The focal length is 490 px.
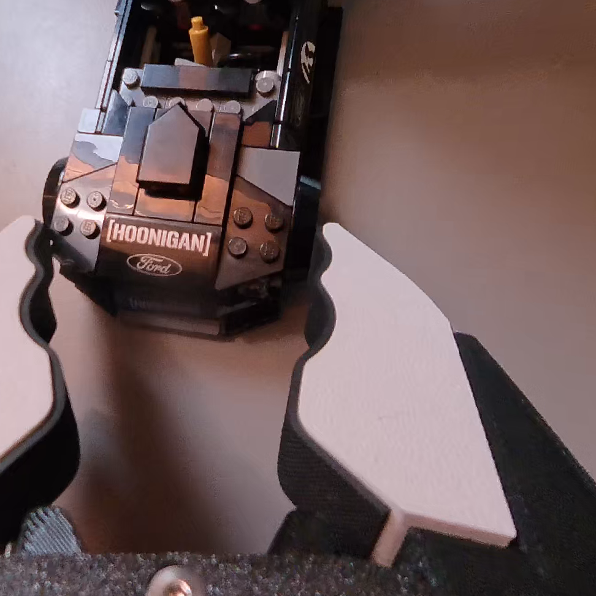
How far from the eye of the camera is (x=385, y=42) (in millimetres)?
169

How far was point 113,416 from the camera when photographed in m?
0.14

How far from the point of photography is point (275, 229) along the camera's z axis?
12.6 cm

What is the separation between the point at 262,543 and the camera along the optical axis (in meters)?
0.14

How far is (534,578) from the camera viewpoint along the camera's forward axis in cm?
6.5

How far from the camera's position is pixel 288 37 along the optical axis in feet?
0.46

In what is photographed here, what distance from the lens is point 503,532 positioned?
6.9cm
